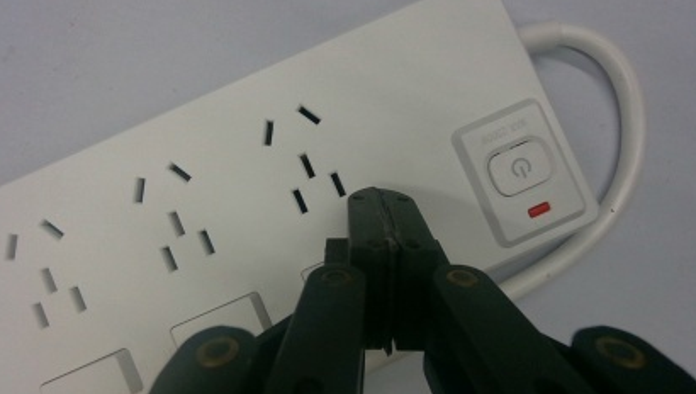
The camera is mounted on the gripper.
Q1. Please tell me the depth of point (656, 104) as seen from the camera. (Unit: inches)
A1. 5.4 in, roughly.

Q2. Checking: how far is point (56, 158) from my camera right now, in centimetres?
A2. Roughly 13.9 cm.

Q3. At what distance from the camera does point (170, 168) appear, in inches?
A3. It's 4.5 in away.

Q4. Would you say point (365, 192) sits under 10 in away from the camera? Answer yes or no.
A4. yes

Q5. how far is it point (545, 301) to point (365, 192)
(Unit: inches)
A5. I'd say 3.2 in.

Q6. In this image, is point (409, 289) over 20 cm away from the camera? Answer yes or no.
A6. no

